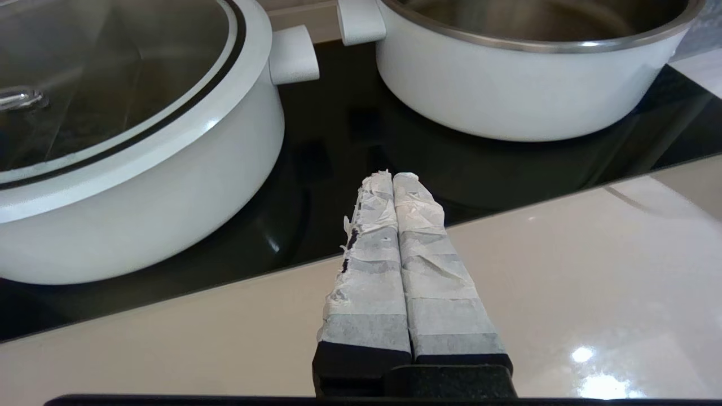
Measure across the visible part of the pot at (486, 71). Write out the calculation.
True size ~ 27.7 cm
Endpoints: (378, 71), (660, 71)
Size in the image = 660 - 378 = 282 px
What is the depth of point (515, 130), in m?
0.362
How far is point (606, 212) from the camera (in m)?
0.327
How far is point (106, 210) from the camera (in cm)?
23.5
